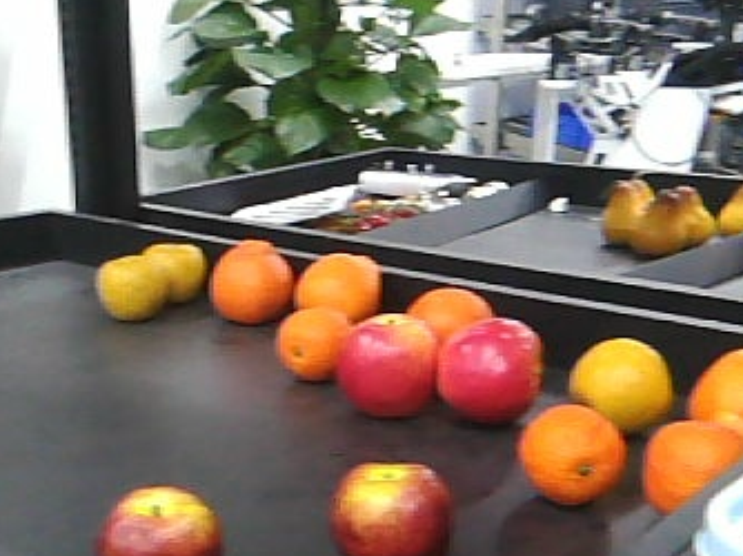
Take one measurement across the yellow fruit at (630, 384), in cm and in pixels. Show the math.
Physical size ≈ 8.7 cm
Edges: (583, 354), (671, 411)
Apparent size = √((671 - 583)² + (411 - 354)²) = 105 px
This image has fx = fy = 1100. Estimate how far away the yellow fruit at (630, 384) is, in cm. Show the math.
Distance = focal length × physical size / apparent size = 1100 × 8.7 / 105 = 91.1 cm
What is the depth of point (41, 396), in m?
1.070
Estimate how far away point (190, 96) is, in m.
3.330
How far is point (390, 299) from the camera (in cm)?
125.0
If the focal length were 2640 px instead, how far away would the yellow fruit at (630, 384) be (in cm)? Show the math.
Distance = focal length × physical size / apparent size = 2640 × 8.7 / 105 = 218.7 cm
